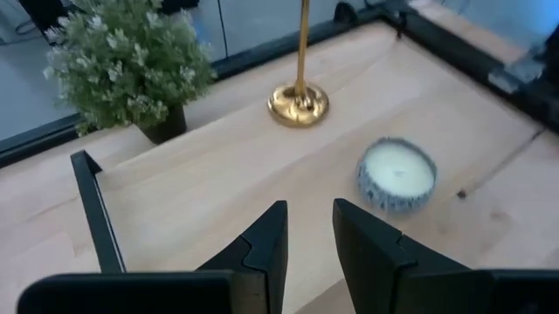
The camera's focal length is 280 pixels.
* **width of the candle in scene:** 5.8 centimetres
